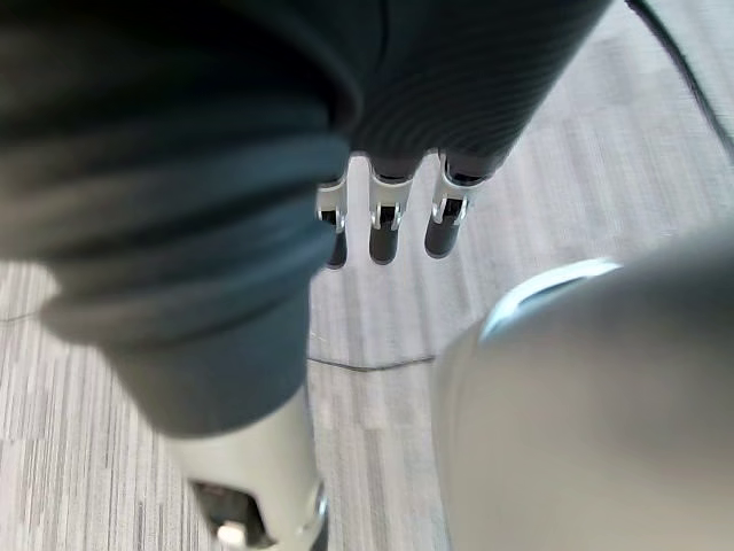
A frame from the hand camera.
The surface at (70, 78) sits 3.8 centimeters from the camera.
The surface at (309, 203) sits 6.2 centimeters from the camera.
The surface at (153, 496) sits 75.4 centimeters from the camera.
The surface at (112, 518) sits 79.4 centimeters from the camera.
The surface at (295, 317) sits 6.9 centimeters from the camera.
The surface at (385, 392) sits 57.5 centimeters from the camera.
